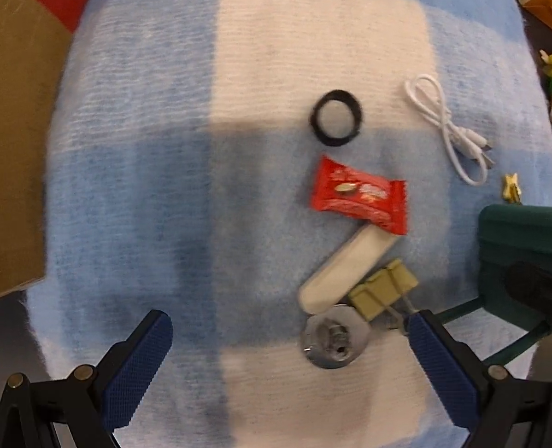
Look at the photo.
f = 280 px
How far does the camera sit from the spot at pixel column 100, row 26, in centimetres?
11.3 centimetres
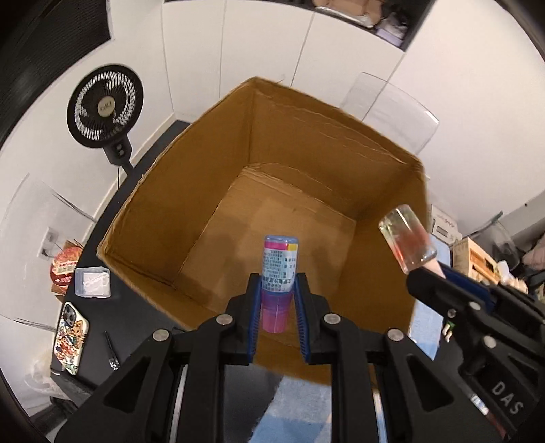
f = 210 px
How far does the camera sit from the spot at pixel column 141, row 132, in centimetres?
112.7 centimetres
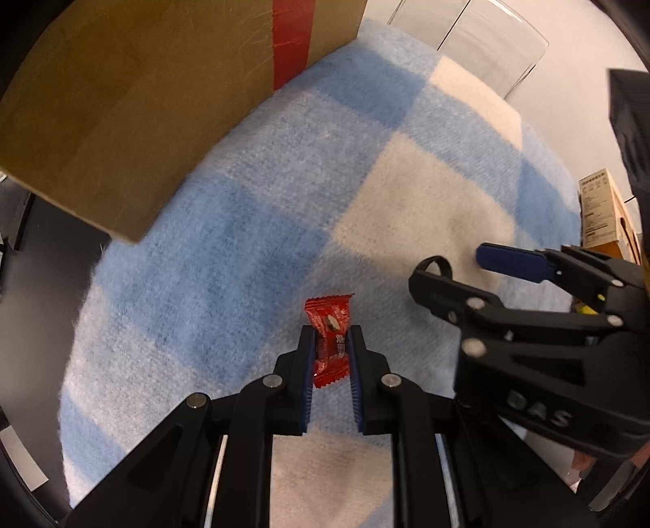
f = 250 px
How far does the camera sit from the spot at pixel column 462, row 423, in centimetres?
5.5 centimetres
